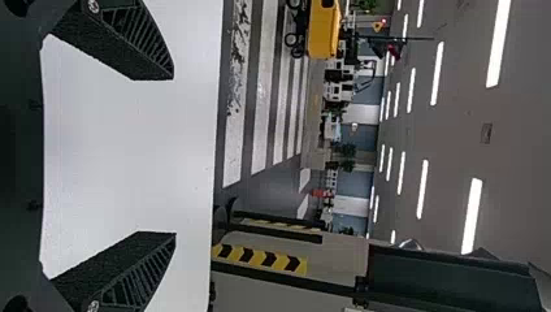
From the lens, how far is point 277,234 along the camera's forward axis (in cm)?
220.5

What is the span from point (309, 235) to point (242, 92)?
1.42 meters

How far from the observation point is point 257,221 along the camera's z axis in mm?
2939

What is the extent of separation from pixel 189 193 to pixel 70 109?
0.24 metres

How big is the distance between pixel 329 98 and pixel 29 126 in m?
9.25

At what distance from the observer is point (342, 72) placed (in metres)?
9.02

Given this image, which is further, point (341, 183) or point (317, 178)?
point (341, 183)

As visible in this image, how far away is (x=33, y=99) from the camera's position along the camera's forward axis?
0.326ft

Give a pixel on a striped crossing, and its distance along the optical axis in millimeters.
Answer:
(259, 124), 3237 millimeters

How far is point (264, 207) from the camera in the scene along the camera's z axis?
3.83 metres

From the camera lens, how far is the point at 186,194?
18.38 inches

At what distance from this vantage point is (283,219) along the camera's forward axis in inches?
102.31

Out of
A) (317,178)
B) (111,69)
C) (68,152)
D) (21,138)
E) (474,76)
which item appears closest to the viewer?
(21,138)

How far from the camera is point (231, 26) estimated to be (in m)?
2.29

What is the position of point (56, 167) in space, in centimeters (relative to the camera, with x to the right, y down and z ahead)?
(-20.1, 1.1, 25.1)

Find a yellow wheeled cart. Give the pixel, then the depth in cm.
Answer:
(324,29), 388.0 cm

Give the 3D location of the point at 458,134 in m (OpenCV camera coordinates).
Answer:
(2.787, -0.318, 4.386)

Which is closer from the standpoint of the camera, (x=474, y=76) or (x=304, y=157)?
(x=474, y=76)

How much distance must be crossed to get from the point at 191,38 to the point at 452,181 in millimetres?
4903
